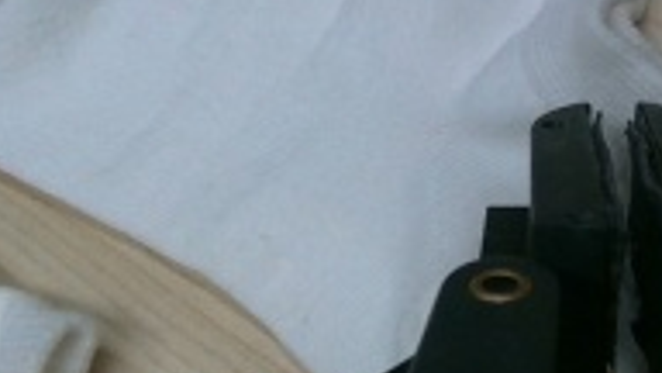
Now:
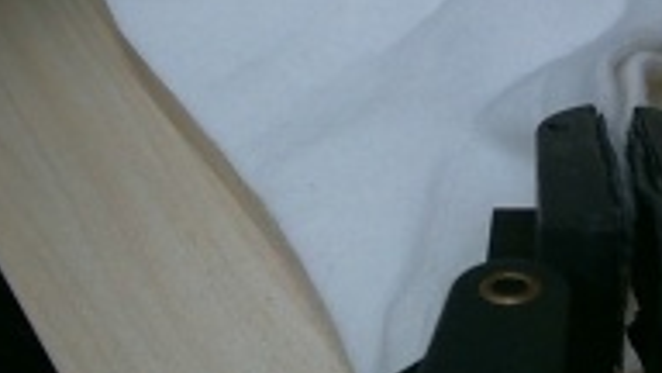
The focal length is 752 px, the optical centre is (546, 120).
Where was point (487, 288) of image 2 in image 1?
on the gripper
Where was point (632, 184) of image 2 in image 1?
on the gripper
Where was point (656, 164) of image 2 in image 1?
on the gripper
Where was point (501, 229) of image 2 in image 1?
on the gripper
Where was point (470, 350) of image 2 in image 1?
on the gripper
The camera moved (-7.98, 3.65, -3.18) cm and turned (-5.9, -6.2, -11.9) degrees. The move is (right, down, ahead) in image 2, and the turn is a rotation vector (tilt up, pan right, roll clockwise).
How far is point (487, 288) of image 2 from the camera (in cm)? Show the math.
Same point in image 1: it moves with the camera, so can't triangulate
Depth ≈ 7.1 cm
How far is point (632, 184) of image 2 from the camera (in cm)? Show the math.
Same point in image 1: it moves with the camera, so can't triangulate
Depth ≈ 9.5 cm
